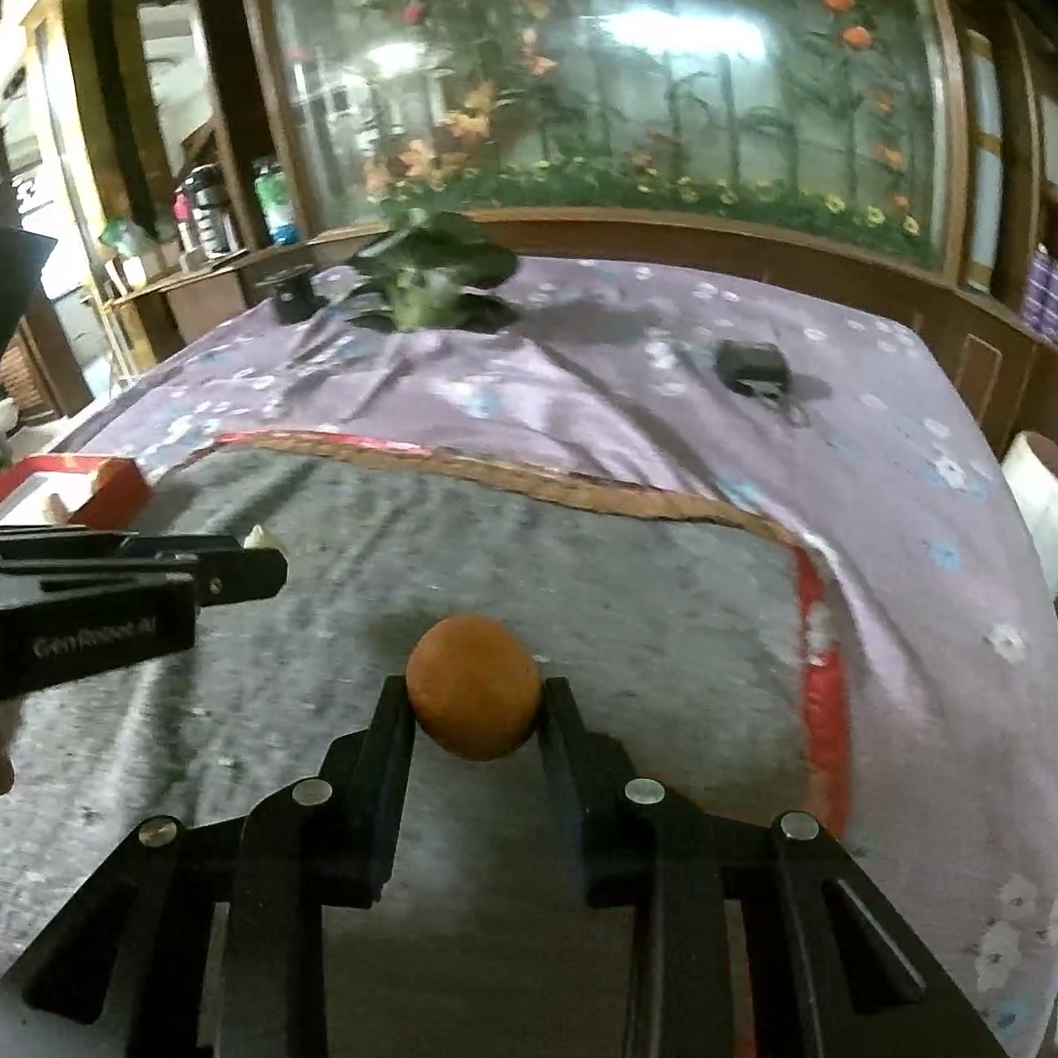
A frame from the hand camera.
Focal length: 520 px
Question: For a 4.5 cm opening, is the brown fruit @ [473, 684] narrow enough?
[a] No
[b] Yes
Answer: b

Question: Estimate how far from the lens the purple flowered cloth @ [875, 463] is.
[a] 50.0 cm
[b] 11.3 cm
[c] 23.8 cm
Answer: c

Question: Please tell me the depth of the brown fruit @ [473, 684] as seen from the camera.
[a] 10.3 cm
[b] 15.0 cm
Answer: a

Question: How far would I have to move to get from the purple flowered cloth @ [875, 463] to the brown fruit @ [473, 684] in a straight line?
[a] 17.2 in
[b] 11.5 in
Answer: b

